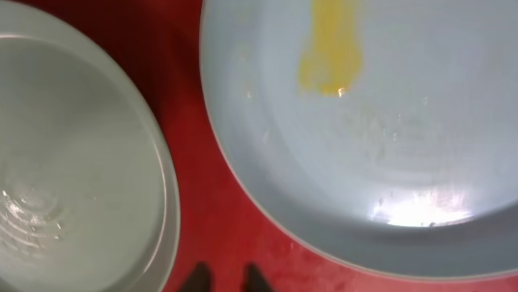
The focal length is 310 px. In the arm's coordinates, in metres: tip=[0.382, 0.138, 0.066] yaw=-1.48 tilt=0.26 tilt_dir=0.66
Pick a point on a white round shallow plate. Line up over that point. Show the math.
White round shallow plate: at (54, 240)
Spot straight below the gripper: (244, 201)
Gap right in the picture ~ -0.112 m
Gap up in the picture ~ -0.031 m
Picture right, in the arm's axes = (cos(yaw), sin(yaw)) = (cos(-1.48), sin(-1.48)) = (0.091, -0.996)
Picture up, in the arm's axes = (-sin(yaw), cos(yaw)) = (0.996, 0.091)
Move = gap right * picture right + gap up * picture up = -0.112 * (0.091, -0.996) + (-0.031) * (0.996, 0.091) = (-0.041, 0.109) m
New position = tip + move = (0.382, 0.138) + (-0.041, 0.109) = (0.341, 0.247) m
Length of the move = sqrt((-0.041)**2 + 0.109**2) = 0.116 m
Already lined up (within 0.02 m)? 0.116 >= 0.02, so no
